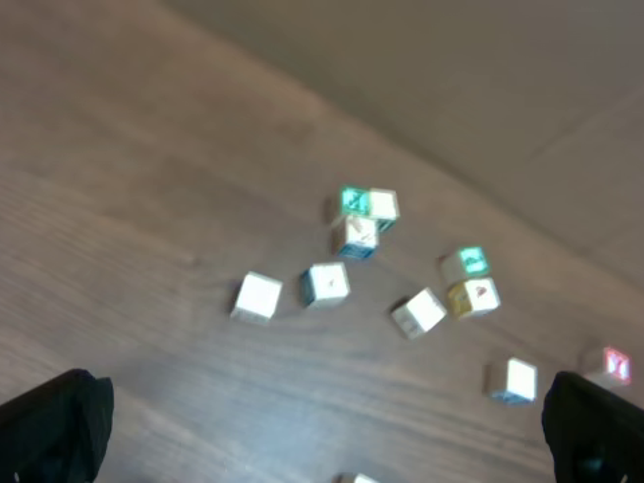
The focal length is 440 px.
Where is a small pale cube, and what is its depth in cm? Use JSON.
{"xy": [254, 307], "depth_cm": 35.2}
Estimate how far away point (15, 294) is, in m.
0.324
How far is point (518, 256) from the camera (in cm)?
52.2
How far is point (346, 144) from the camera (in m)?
0.508
